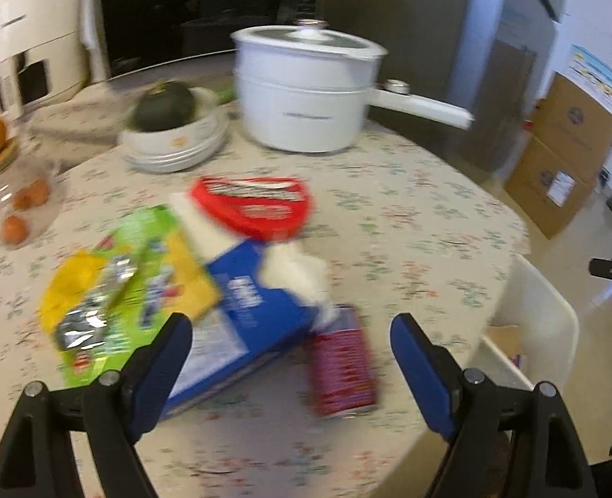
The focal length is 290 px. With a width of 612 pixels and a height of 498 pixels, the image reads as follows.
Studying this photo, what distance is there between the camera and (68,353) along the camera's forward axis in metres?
0.169

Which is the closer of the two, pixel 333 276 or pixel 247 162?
pixel 333 276

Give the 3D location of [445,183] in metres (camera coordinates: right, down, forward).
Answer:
(0.235, -0.108, 0.443)

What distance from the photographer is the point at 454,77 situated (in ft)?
1.566

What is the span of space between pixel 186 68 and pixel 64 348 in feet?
1.656

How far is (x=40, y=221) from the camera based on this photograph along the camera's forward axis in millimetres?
288

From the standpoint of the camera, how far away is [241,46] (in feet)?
1.108

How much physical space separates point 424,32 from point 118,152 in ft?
2.183

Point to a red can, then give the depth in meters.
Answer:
(343, 364), 0.194 meters

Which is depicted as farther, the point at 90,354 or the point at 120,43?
the point at 120,43

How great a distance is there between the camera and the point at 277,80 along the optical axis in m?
0.339

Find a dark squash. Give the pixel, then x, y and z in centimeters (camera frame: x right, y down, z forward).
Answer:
(170, 108), at (-18.0, -18.9, 32.8)

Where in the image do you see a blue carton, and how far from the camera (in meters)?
[236, 321], 0.195 meters

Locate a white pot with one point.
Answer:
[307,89]

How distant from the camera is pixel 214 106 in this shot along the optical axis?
0.368 metres

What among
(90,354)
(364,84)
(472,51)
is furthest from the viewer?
(472,51)

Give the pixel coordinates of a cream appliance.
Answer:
(28,46)

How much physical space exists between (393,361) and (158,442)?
0.215 m

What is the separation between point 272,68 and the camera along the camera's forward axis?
32.8 cm

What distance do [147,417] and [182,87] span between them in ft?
1.353

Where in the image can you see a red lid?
[255, 207]

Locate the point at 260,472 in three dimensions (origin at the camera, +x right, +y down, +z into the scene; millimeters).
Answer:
(-32, 171, 172)

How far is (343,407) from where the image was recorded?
0.177m
